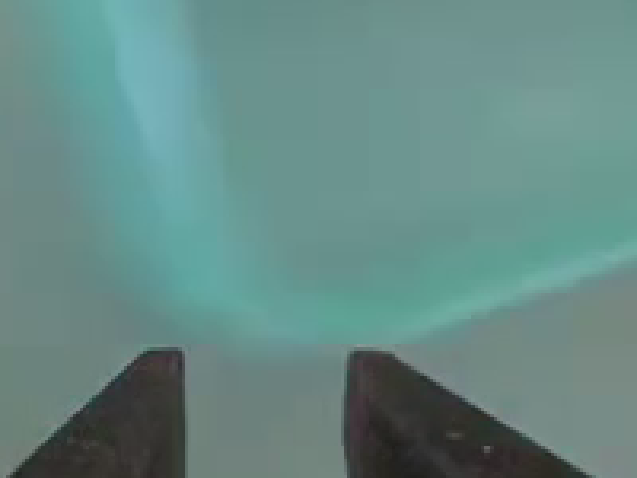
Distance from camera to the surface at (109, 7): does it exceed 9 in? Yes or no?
No
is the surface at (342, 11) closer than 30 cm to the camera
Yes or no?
Yes
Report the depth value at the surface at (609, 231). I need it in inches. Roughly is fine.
8 in
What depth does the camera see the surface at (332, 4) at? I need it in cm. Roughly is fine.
19 cm
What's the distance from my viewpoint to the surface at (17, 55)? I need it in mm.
165 mm
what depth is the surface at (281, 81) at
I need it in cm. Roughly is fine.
18 cm
